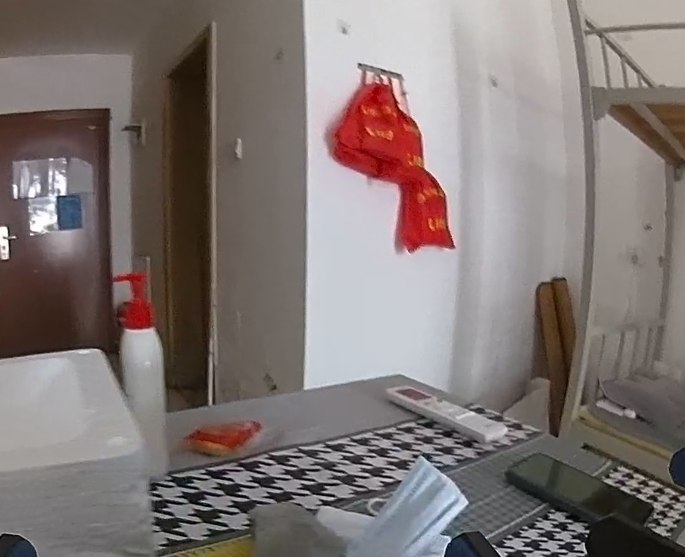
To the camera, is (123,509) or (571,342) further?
(571,342)

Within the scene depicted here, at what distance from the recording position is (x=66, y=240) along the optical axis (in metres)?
3.37

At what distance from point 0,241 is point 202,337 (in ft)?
6.08

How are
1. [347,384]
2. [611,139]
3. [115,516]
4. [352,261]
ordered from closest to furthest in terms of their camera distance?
1. [115,516]
2. [347,384]
3. [352,261]
4. [611,139]

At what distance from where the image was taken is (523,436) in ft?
1.93

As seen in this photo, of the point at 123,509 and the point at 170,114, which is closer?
the point at 123,509

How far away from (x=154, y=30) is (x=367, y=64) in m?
2.19

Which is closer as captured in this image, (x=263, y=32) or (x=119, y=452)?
(x=119, y=452)

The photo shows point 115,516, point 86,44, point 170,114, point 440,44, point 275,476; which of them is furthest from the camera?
point 86,44

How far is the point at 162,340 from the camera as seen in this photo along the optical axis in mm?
2993

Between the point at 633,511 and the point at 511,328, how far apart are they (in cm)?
194.7

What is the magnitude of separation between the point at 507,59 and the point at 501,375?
1.53m

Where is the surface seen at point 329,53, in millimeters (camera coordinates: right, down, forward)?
(-10, -775, 1558)

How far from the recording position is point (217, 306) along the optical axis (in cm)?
222.4

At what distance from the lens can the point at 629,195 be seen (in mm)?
2136

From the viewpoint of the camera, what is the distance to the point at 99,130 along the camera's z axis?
346.0 cm

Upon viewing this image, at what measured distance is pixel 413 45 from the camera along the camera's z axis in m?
1.77

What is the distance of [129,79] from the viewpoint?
356.8 cm

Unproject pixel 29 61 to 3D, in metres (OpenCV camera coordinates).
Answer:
(-2.303, -1.915, 3.073)

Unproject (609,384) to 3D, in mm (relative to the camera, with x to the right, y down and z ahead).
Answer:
(991, 315, 1573)

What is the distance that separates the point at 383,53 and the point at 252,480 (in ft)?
5.41

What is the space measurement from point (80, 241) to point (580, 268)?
3.46 meters

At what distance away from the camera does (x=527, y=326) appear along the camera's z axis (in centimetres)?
234.2
